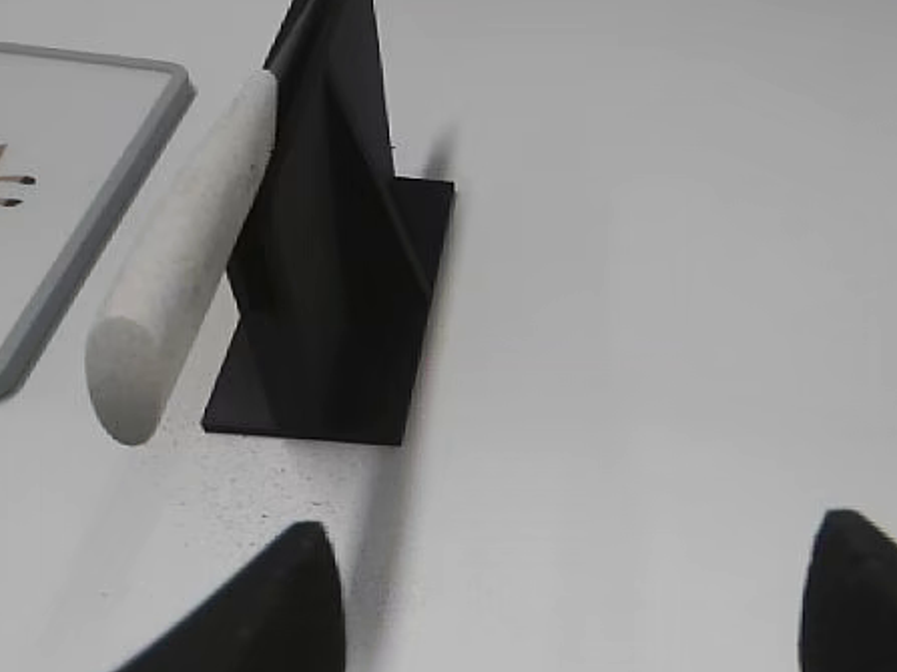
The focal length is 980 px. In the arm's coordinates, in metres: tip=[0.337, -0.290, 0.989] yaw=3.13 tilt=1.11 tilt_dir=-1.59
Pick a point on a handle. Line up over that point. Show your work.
Handle: pixel (187, 241)
Where the gripper would land: below the picture
Error right in the picture: about -0.096 m
Error up in the picture: about 0.132 m
Picture right, in the arm's axes = (cos(yaw), sin(yaw)) = (cos(3.13), sin(3.13)) = (-1.000, 0.012)
Picture up, in the arm's axes = (-sin(yaw), cos(yaw)) = (-0.012, -1.000)
Move = error right * picture right + error up * picture up = -0.096 * (-1.000, 0.012) + 0.132 * (-0.012, -1.000) = (0.094, -0.133) m
Goal = tip + move = (0.337, -0.290) + (0.094, -0.133) = (0.431, -0.423) m
Distance to move = sqrt(0.094^2 + (-0.133)^2) = 0.163 m
Lined up before the move (within 0.02 m)? 0.163 >= 0.02, so no
